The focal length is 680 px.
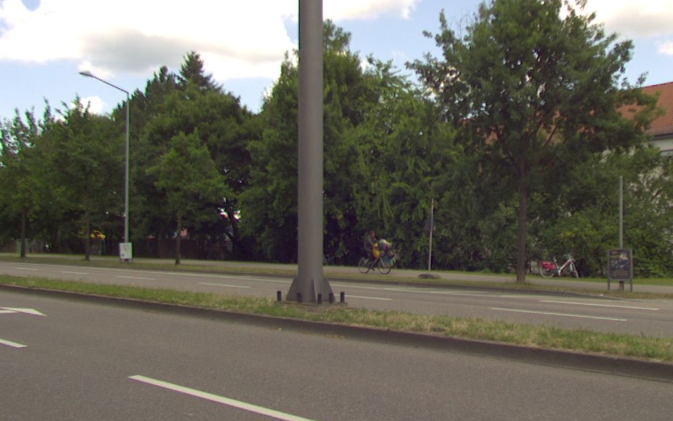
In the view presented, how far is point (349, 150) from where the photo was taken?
1032 inches

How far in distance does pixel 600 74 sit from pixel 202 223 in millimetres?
30214

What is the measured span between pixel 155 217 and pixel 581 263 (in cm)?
2813

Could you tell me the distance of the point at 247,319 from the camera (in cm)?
1069

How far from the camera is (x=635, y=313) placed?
13.3 meters

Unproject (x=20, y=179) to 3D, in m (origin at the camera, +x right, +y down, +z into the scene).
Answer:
(-21.74, -2.06, 48.88)

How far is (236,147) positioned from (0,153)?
18.1 m

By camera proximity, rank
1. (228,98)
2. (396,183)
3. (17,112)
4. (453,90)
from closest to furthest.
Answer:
(453,90), (396,183), (17,112), (228,98)

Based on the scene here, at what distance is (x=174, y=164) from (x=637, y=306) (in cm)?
2544

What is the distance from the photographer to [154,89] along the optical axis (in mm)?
62374

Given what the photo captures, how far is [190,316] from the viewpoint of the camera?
11711 mm

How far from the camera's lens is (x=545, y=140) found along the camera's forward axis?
22.1 metres

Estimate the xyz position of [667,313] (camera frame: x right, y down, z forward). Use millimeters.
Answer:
(6694, 2023, 13284)

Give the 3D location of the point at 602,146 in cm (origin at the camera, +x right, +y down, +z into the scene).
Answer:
(798, -187, 1989)

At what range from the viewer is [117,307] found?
13.5 m

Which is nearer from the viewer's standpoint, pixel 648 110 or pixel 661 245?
pixel 648 110

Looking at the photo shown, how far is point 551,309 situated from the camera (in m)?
14.2

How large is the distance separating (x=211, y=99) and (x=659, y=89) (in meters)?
34.9

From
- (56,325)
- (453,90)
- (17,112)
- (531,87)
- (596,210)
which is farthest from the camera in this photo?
(17,112)

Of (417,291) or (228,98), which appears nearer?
(417,291)

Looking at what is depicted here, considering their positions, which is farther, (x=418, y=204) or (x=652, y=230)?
(x=418, y=204)

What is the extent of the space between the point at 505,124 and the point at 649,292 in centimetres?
635

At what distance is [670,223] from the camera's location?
27.2m
